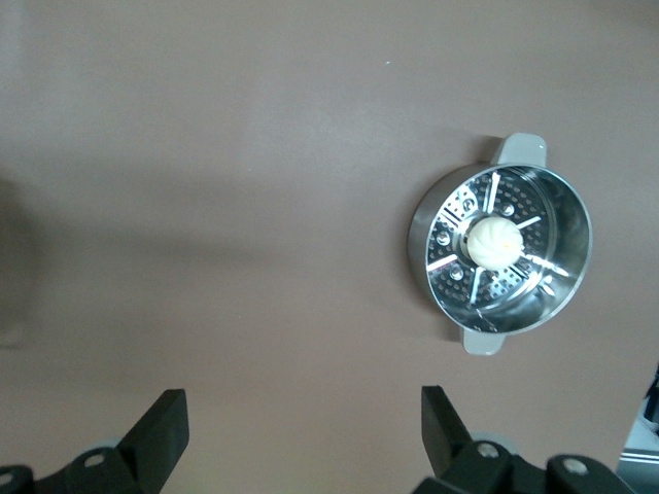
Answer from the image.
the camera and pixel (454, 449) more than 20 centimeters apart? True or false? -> False.
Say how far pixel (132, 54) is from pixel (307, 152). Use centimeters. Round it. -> 25 centimeters or so.
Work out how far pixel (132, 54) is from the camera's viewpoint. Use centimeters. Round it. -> Approximately 50 centimeters.
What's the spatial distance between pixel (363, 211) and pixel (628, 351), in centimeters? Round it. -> Around 53 centimeters.
